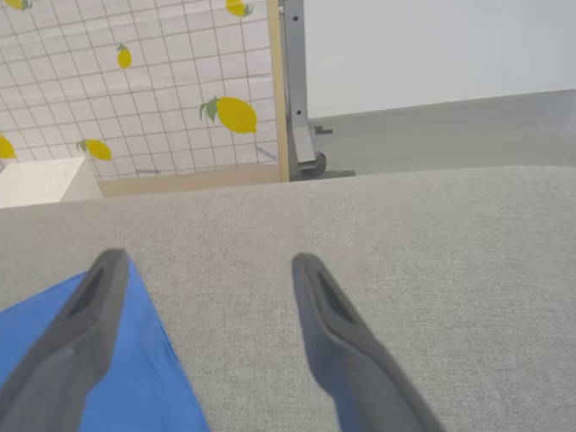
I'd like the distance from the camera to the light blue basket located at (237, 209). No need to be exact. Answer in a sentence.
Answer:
No light blue basket in view, so I can't say.
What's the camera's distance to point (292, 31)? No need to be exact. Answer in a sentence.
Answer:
Measured from the camera, point (292, 31) is 94 cm away.
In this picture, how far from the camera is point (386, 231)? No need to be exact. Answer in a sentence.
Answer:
Point (386, 231) has a depth from the camera of 38 cm.
